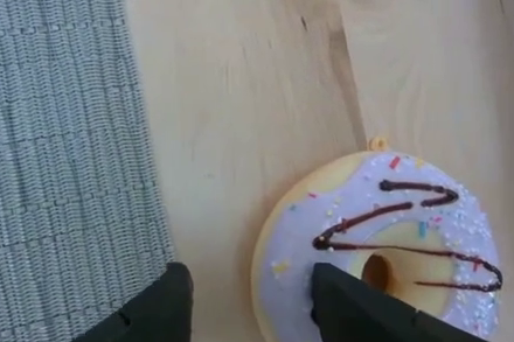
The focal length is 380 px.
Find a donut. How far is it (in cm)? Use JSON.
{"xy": [377, 216], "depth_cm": 11.2}
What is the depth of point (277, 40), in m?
0.131
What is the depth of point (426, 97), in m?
0.146
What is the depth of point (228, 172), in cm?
12.4
